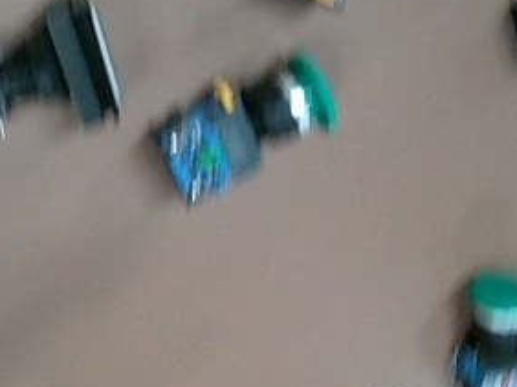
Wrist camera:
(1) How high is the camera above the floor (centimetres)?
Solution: Approximately 30.1 centimetres
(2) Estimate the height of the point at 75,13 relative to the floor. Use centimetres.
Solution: Approximately 3.1 centimetres
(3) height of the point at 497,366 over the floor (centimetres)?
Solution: Approximately 2.7 centimetres
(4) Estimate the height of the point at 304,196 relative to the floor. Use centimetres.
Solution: Approximately 0.0 centimetres
